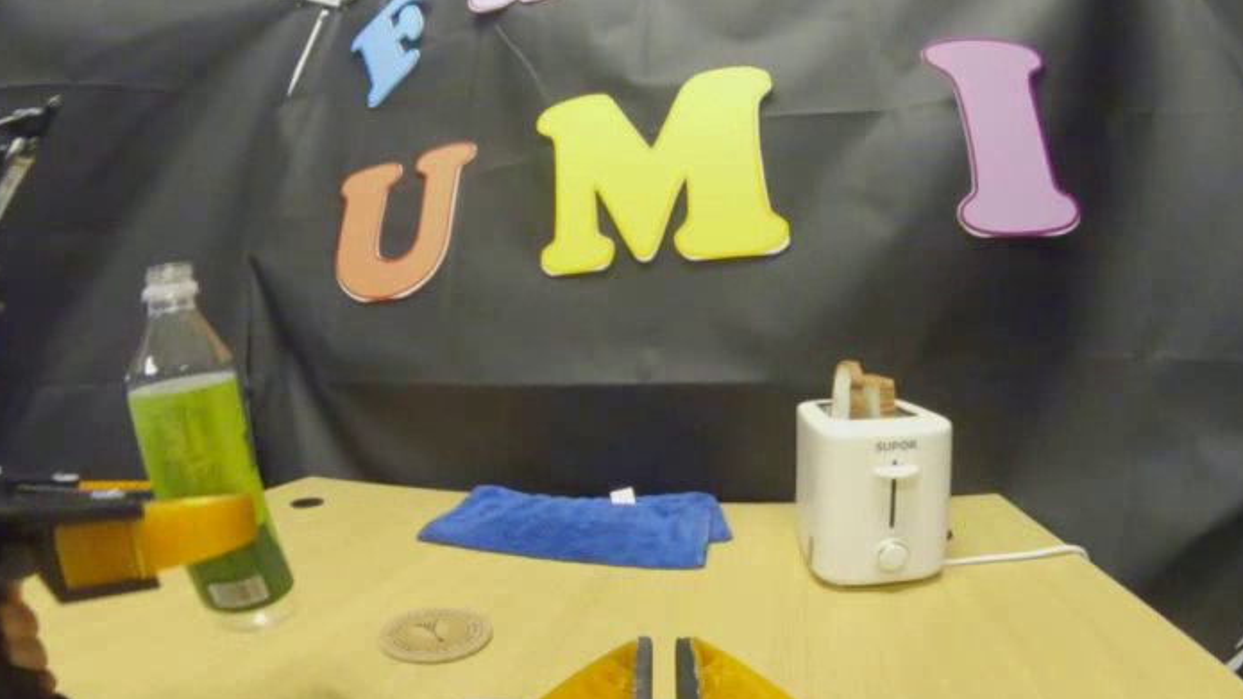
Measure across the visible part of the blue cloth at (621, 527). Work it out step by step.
Real size ~ 36.3 cm
Endpoints: (434, 521), (729, 531)
Size in the image = sqrt((729 - 434)**2 + (531 - 521)**2) = 295 px
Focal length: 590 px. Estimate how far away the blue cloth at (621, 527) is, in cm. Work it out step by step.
Distance from the camera = focal length * real size / size in the image = 590 * 36.3 / 295 = 72.6 cm
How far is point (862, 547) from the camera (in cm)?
48.8
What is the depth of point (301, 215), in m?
1.060
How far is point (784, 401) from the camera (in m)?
0.751
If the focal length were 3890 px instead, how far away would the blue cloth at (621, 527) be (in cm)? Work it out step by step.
Distance from the camera = focal length * real size / size in the image = 3890 * 36.3 / 295 = 478.7 cm
